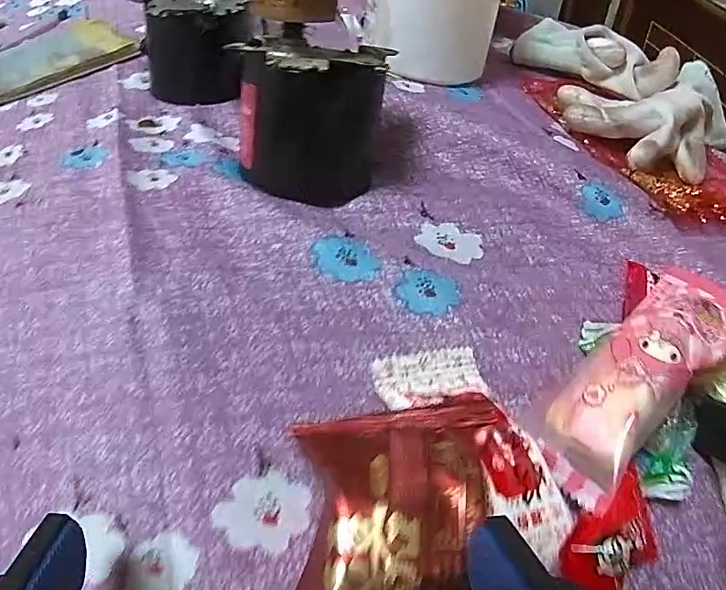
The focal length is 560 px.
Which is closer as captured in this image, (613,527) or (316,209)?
(613,527)

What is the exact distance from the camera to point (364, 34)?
13.85 inches

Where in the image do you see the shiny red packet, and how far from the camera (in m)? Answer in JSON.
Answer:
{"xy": [385, 559], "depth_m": 0.110}

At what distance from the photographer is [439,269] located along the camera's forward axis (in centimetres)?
21.0

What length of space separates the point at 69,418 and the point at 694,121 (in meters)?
0.381

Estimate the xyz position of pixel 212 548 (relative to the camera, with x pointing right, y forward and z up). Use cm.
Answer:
(-3.6, 12.3, -6.1)

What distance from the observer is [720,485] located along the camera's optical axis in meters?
0.164

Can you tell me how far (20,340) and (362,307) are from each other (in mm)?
114

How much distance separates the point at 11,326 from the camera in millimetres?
158

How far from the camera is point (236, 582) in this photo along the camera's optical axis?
0.119m

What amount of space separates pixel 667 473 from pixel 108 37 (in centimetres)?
39.7

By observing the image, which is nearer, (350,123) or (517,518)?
(517,518)

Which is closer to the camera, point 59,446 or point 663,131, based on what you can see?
point 59,446

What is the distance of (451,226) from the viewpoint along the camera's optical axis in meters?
0.230

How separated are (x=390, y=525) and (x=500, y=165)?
0.628 ft

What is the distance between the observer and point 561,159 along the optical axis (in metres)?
0.293

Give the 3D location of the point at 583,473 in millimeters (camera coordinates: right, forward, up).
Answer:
(61, 139, -46)

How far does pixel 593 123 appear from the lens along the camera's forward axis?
0.315 m
